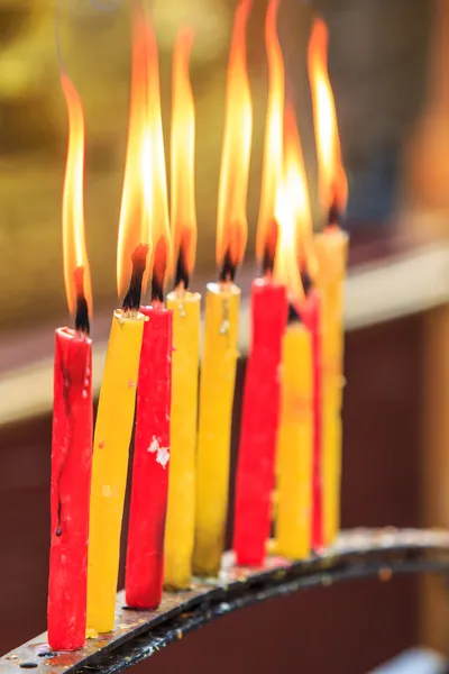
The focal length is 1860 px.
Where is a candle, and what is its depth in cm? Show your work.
Pixel: (119, 356)
Endpoints: (97, 630), (141, 19)
Size in pixels = √((141 − 97)² + (630 − 19)²) = 613 px
Real size ≈ 20.1 cm
Distance from the camera = focal length × real size / size in pixels = 1860 × 20.1 / 613 = 61.0 cm
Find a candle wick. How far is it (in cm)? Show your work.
Pixel: (136, 280)
Endpoints: (130, 313), (143, 244)
Size in pixels = √((143 − 130)² + (313 − 244)²) = 70 px
Real size ≈ 2.2 cm
Distance from the camera = focal length × real size / size in pixels = 1860 × 2.2 / 70 = 58.5 cm
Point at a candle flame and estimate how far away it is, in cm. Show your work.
Pixel: (144, 165)
Endpoints: (141, 10), (144, 291)
Size in pixels = √((144 − 141)² + (291 − 10)²) = 281 px
Real size ≈ 9.5 cm
Distance from the camera = focal length × real size / size in pixels = 1860 × 9.5 / 281 = 62.9 cm
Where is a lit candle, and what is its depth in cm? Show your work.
Pixel: (152, 366)
Endpoints: (147, 20), (147, 604)
Size in pixels = 604 − 20 = 584 px
Real size ≈ 19.5 cm
Distance from the camera = focal length × real size / size in pixels = 1860 × 19.5 / 584 = 62.1 cm
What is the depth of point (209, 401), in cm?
65.6
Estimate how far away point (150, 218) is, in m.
0.63
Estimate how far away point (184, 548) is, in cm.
65.0
